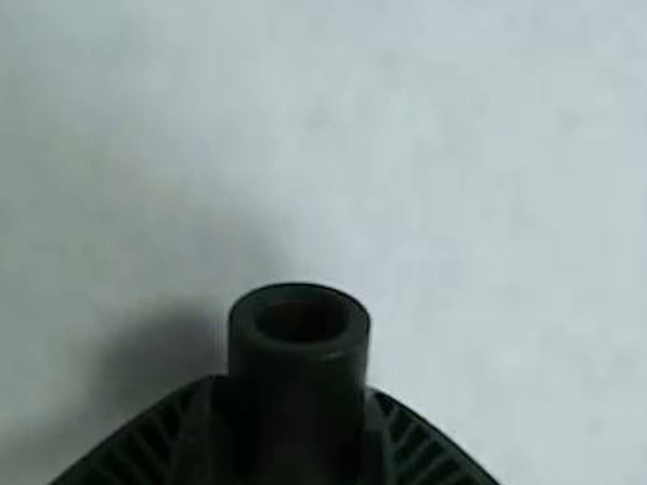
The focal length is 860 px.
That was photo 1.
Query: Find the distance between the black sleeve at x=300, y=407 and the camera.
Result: 0.115 m
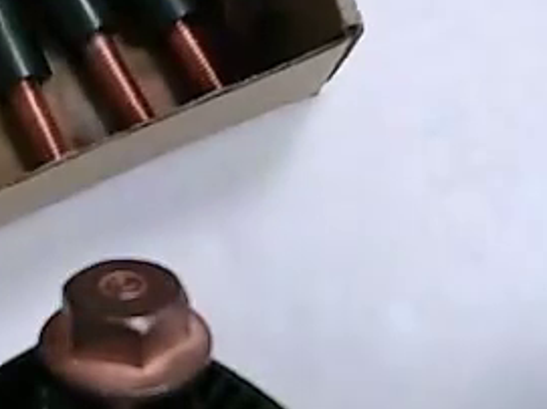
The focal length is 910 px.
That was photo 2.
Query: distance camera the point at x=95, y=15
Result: 0.239 m
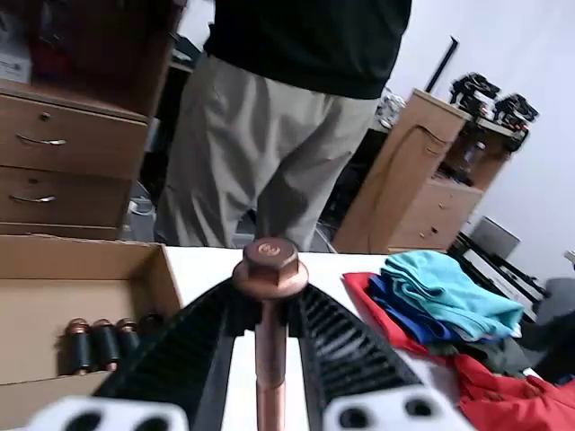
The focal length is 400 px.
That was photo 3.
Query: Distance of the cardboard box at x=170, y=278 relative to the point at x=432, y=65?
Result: 2.873 m
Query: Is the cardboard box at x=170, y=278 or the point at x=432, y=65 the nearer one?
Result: The cardboard box at x=170, y=278
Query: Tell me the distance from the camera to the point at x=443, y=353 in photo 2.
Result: 0.257 m
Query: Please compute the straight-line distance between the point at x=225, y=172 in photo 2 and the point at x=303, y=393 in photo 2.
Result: 0.065 m
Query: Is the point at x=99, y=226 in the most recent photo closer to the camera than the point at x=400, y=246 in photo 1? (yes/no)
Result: No
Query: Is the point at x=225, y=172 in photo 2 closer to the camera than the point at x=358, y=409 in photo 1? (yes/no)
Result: No
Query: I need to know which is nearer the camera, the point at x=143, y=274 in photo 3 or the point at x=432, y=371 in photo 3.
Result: The point at x=143, y=274 in photo 3
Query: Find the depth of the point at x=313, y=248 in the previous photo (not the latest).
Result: 0.256 m
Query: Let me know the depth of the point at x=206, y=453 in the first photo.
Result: 0.118 m
